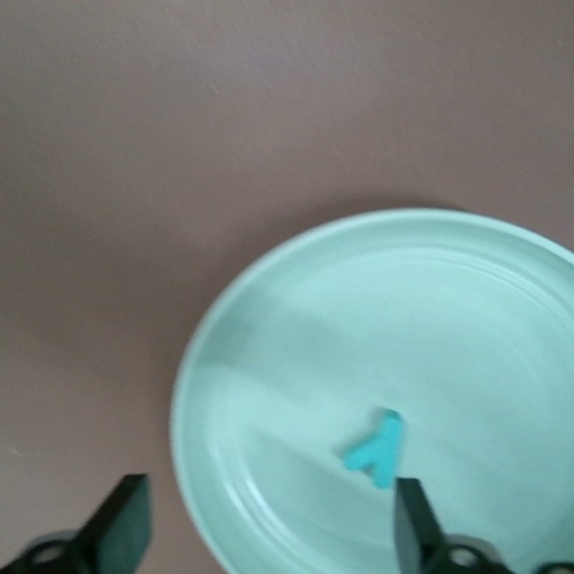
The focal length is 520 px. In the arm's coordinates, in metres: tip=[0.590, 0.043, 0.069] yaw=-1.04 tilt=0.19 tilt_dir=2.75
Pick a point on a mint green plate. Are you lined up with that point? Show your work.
Mint green plate: pixel (527, 380)
Going straight down, the gripper lands at: (306, 410)
Offset right in the image ≈ 0.093 m
Offset up in the image ≈ 0.018 m
Image right, in the arm's axes = (cos(yaw), sin(yaw)) = (cos(-1.04), sin(-1.04)) = (0.506, -0.862)
Image up, in the arm's axes = (-sin(yaw), cos(yaw)) = (0.862, 0.506)
Move = offset right × image right + offset up × image up = 0.093 × (0.506, -0.862) + 0.018 × (0.862, 0.506) = (0.063, -0.071) m
Goal = tip + move = (0.590, 0.043) + (0.063, -0.071) = (0.653, -0.028) m
Distance to move = √(0.063² + (-0.071)²) = 0.095 m
Lined up (within 0.02 m)? 0.095 ≥ 0.02, so no
